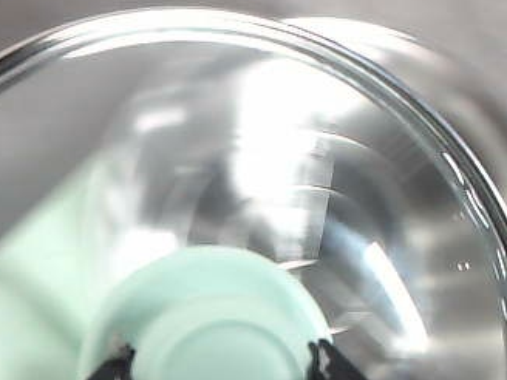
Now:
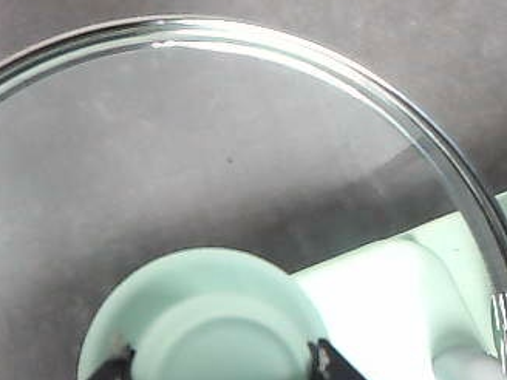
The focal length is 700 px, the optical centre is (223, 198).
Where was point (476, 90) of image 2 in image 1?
hidden
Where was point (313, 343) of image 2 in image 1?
on the gripper
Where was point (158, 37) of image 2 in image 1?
moved
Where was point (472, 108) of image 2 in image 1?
hidden
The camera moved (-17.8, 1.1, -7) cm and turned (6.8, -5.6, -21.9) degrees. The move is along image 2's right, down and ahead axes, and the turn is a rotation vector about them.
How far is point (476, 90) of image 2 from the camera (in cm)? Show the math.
Match in image 1: hidden, so can't triangulate
Depth by eye ≈ 46.1 cm
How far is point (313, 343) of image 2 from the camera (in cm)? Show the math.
Match in image 1: it moves with the camera, so can't triangulate
Depth by eye ≈ 11.7 cm
